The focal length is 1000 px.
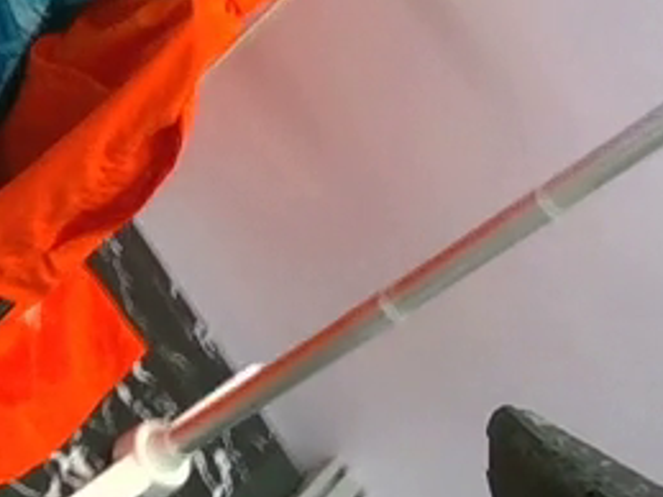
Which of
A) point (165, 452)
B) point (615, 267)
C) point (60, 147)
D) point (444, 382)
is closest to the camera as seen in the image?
point (60, 147)

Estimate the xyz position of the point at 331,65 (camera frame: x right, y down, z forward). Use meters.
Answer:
(-0.002, -0.161, 0.896)

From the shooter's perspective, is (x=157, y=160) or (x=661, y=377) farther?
(x=661, y=377)

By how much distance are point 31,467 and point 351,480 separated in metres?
0.386

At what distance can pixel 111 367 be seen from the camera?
0.796 meters

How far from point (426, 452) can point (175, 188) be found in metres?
0.352

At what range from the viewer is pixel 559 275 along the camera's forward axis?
0.864m

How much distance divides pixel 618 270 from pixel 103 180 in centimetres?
49.4

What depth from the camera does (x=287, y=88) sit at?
91.4 centimetres

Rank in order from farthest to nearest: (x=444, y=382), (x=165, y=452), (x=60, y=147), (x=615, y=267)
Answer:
(x=444, y=382) > (x=615, y=267) > (x=165, y=452) > (x=60, y=147)

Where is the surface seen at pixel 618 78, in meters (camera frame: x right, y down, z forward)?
(0.224, -0.133, 0.814)

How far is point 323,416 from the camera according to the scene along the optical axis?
0.984 m

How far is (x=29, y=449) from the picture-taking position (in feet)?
2.242

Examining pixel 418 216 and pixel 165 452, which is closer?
pixel 165 452

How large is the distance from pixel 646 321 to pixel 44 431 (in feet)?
1.611

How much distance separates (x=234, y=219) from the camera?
96.3cm

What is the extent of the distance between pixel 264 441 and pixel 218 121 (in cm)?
30.3

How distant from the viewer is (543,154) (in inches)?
33.39

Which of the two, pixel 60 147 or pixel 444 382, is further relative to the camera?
pixel 444 382

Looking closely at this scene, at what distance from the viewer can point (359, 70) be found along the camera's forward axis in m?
0.887

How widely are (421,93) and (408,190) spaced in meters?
0.086

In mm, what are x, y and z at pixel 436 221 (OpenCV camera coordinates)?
(90, -23, 894)

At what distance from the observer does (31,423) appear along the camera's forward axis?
695 mm
